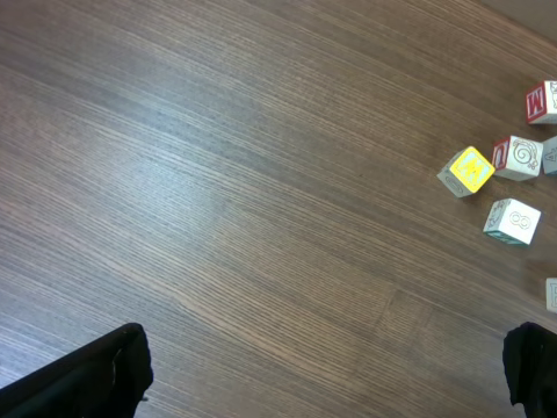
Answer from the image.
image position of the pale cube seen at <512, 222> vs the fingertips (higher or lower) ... higher
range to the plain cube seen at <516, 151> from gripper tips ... 286 millimeters
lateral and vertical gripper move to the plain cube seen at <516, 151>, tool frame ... right 156 millimeters, down 24 millimeters
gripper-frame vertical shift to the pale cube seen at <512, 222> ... down 75 millimeters
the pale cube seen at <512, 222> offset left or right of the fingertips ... right 149 millimeters
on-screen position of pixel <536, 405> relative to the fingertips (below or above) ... below
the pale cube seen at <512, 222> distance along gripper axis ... 206 millimeters
